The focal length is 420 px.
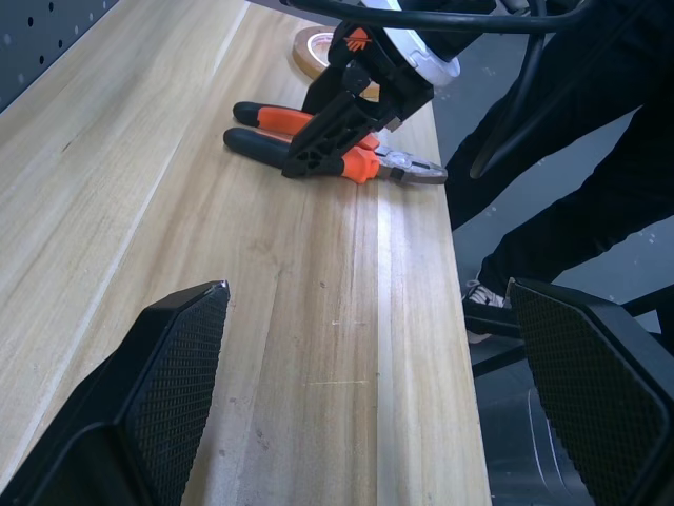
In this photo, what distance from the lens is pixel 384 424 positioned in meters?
0.19

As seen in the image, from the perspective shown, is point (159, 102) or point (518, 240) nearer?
point (159, 102)

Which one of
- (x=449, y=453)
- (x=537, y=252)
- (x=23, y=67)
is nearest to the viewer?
(x=449, y=453)

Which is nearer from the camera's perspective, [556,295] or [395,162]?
[556,295]

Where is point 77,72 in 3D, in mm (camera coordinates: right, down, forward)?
(-174, -124, 275)

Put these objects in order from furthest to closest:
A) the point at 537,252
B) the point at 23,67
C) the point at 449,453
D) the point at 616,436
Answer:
1. the point at 537,252
2. the point at 23,67
3. the point at 449,453
4. the point at 616,436

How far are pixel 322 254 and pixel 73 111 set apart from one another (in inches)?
7.03

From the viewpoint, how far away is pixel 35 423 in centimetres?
15.3

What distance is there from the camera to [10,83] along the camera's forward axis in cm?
23.4

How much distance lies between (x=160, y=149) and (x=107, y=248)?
8.0cm

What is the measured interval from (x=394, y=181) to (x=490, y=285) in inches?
31.65

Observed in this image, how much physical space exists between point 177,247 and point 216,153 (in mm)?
80

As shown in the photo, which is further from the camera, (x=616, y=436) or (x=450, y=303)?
(x=450, y=303)

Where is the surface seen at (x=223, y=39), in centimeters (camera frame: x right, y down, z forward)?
(-9.6, -18.6, 35.3)

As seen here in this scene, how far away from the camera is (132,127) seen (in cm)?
25.9

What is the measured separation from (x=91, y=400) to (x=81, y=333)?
0.466 ft

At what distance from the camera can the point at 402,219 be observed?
0.908 feet

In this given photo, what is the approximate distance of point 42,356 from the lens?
0.551 feet

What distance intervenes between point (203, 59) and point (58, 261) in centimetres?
20.8

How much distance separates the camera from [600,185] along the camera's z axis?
790 mm

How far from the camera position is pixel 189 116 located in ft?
0.92

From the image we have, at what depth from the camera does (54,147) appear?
23.2 cm

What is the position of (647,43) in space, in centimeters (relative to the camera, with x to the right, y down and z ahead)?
(44.3, -30.3, 57.9)
